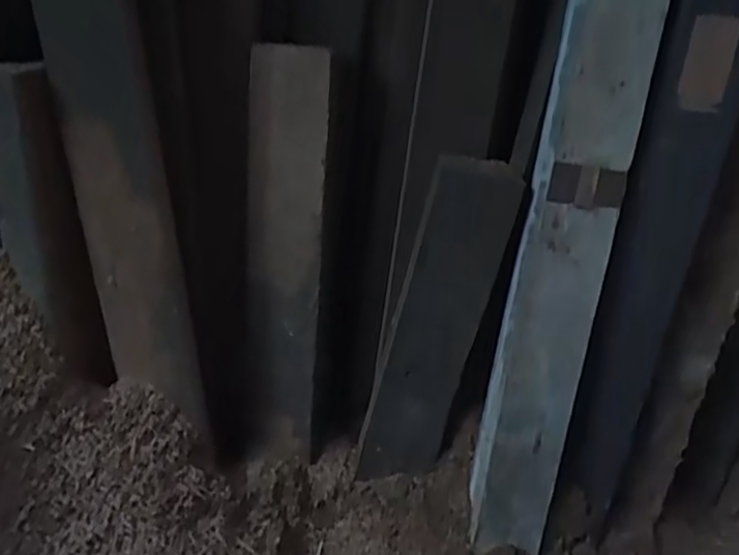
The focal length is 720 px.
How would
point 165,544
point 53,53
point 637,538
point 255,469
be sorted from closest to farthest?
1. point 53,53
2. point 165,544
3. point 255,469
4. point 637,538

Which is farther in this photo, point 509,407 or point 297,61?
point 509,407

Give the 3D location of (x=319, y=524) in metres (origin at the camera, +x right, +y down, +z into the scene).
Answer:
(-0.079, 0.390, 1.146)

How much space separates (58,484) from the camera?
3.145 feet

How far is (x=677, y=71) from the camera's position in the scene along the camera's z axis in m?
1.186

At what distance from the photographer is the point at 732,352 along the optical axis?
1215mm

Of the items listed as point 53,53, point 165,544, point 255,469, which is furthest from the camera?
point 255,469

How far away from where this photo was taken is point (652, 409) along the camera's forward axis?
3.943 feet

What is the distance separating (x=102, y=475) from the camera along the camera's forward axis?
98.3 centimetres

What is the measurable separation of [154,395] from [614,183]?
2.409 feet

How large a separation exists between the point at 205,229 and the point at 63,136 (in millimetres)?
224

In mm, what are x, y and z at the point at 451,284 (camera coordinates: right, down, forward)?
(122, 10, 1078)

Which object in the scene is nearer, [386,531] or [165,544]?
[165,544]

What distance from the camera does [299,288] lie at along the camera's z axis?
41.33 inches

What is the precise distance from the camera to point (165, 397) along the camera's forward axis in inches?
40.69

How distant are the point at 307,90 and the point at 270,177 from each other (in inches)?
5.03

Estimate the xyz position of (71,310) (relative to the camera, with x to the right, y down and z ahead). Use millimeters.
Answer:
(-400, 44, 974)

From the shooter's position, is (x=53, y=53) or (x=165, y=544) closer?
(x=53, y=53)

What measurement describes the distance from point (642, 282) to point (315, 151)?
55.8 cm

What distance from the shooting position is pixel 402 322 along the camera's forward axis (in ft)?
3.527

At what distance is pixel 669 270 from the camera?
1142mm

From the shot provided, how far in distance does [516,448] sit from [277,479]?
37.4 centimetres

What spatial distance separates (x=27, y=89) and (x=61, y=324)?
1.007 feet
